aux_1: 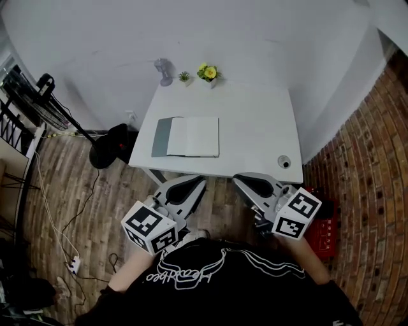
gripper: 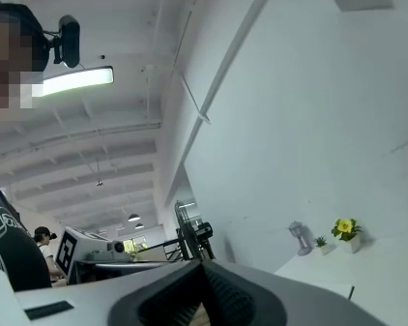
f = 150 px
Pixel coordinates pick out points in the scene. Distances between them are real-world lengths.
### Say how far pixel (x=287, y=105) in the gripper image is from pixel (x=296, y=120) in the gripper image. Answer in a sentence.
Pixel (x=287, y=105) in the gripper image and pixel (x=296, y=120) in the gripper image sit about 0.3 ft from each other.

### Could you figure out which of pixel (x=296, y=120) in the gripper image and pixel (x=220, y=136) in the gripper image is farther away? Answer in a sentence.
Depth comparison of pixel (x=296, y=120) in the gripper image and pixel (x=220, y=136) in the gripper image: the farther is pixel (x=220, y=136) in the gripper image.

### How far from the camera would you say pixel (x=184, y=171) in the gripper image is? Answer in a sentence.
By my estimate, pixel (x=184, y=171) in the gripper image is 8.2 ft from the camera.

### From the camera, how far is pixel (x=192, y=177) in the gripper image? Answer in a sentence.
Measured from the camera, pixel (x=192, y=177) in the gripper image is 6.5 ft away.

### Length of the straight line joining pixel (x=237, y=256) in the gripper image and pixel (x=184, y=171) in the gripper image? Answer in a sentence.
In the real scene, pixel (x=237, y=256) in the gripper image and pixel (x=184, y=171) in the gripper image are separated by 5.3 ft, point to point.

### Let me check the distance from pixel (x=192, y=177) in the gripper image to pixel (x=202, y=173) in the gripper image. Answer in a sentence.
distance from pixel (x=192, y=177) in the gripper image to pixel (x=202, y=173) in the gripper image is roughly 1.1 ft

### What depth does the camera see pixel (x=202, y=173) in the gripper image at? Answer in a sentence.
Relative to the camera, pixel (x=202, y=173) in the gripper image sits at a depth of 5.6 ft.

